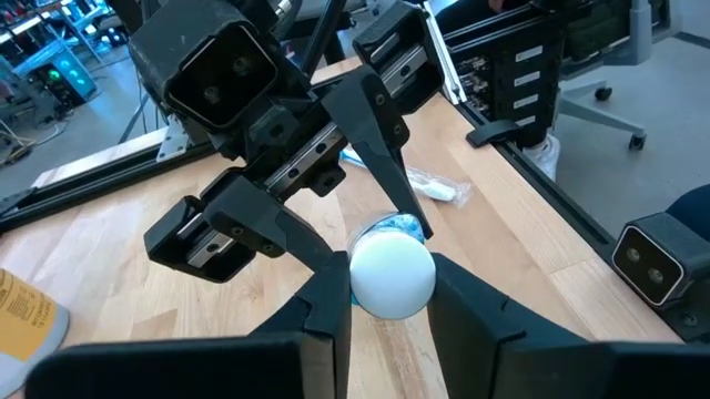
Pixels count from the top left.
Measured from the fingertips, the white cap at [393, 270] is 2.0 cm away.
